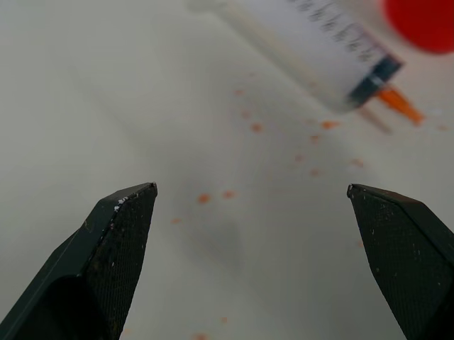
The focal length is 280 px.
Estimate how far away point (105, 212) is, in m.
0.071
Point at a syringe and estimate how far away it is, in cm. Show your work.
Location: (314, 39)
Endpoints: (302, 81), (353, 20)
Size in pixels = √((353 - 302)² + (81 - 20)²) = 80 px
Actual size ≈ 4.7 cm
Distance from the camera = focal length × actual size / size in pixels = 280 × 4.7 / 80 = 16.4 cm
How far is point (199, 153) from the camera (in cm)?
14.3
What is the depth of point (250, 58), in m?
0.174
